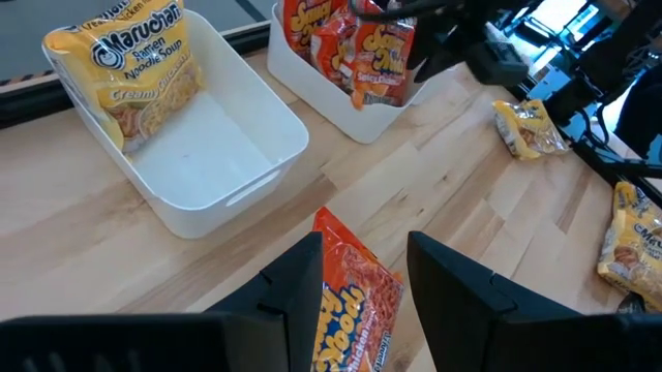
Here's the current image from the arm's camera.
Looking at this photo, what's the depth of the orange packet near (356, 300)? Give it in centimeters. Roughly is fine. 28 centimeters.
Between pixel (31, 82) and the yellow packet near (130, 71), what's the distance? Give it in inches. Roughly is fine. Around 5 inches, point to point.
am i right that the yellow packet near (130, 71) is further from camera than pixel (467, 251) no
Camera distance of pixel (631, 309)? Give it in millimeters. That's 398 millimeters.
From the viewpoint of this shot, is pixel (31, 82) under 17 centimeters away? no
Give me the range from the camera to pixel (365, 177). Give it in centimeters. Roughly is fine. Somewhere near 42 centimeters.
